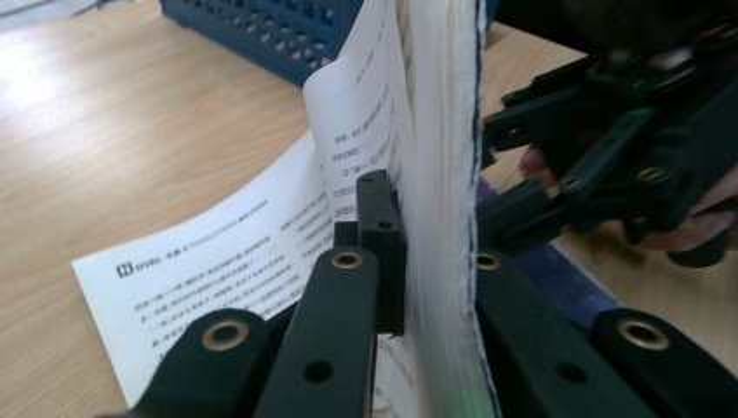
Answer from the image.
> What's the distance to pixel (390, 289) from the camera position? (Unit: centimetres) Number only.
8.4
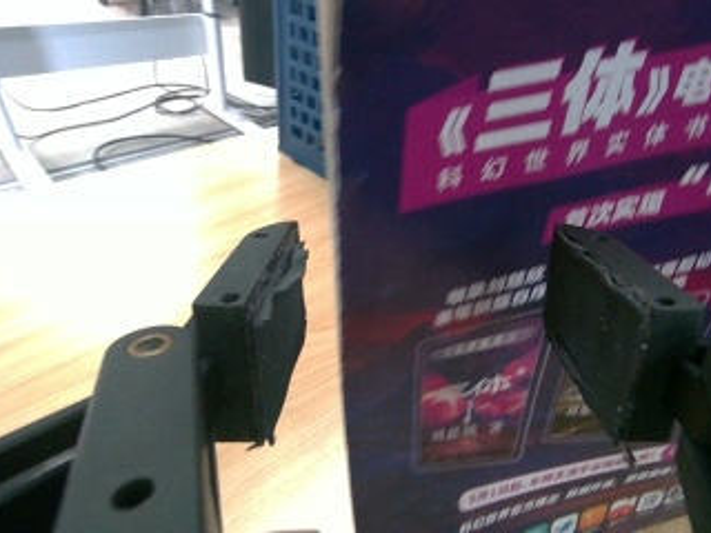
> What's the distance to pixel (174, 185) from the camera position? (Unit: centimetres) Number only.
43.1
